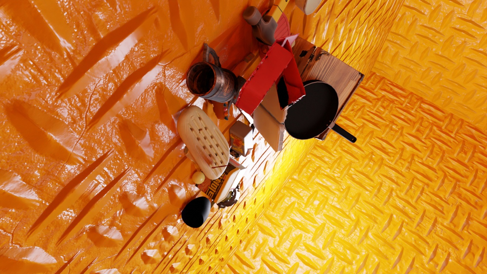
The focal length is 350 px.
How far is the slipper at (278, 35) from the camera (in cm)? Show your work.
Edge pixels: (267, 9), (261, 58)
Physical span parallel to the image plane ≈ 13.8 cm
Span in the image = √((267 − 261)² + (58 − 9)²) = 49 px
Distance = focal length × physical span / span in the image = 350 × 13.8 / 49 = 98.6 cm
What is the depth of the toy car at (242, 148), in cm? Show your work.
Edge pixels: (229, 145), (253, 145)
Physical span parallel to the image plane ≈ 8.5 cm
Span in the image = 253 − 229 = 24 px
Distance = focal length × physical span / span in the image = 350 × 8.5 / 24 = 124.0 cm
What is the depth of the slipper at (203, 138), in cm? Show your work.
Edge pixels: (182, 111), (225, 170)
Physical span parallel to the image plane ≈ 19.0 cm
Span in the image = √((225 − 182)² + (170 − 111)²) = 73 px
Distance = focal length × physical span / span in the image = 350 × 19.0 / 73 = 91.1 cm
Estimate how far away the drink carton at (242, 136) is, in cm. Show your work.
Edge pixels: (240, 121), (241, 155)
Physical span parallel to the image plane ≈ 11.7 cm
Span in the image = √((241 − 240)² + (155 − 121)²) = 34 px
Distance = focal length × physical span / span in the image = 350 × 11.7 / 34 = 120.4 cm
